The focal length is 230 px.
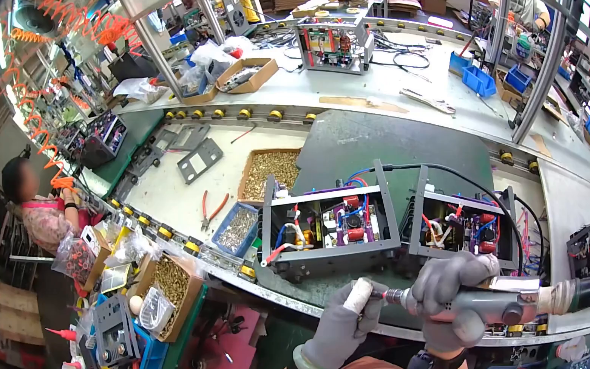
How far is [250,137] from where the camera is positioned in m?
0.89

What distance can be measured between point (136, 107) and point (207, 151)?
0.89m

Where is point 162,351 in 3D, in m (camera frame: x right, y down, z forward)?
(-0.353, 0.434, 0.414)

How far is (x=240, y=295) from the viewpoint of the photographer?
75.1cm

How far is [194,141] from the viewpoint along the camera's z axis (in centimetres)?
96.4

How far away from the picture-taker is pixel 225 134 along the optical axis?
0.94 m

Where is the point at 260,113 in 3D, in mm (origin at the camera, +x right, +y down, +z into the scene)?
(-140, -288, 895)

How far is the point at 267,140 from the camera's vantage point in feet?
2.82

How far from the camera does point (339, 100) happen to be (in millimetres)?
790

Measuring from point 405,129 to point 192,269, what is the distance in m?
0.74

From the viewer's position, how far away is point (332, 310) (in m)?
0.27

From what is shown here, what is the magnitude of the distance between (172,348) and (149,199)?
2.123 ft

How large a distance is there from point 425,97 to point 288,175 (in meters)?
0.57

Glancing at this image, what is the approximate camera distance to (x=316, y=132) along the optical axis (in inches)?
27.97

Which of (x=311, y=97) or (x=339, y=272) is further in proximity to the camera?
(x=311, y=97)

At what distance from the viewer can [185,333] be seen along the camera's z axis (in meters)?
0.45

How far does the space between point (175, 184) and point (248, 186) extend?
36.2cm

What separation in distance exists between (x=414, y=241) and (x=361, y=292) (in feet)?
0.45

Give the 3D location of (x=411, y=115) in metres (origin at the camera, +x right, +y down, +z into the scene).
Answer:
(0.386, -0.232, 0.674)
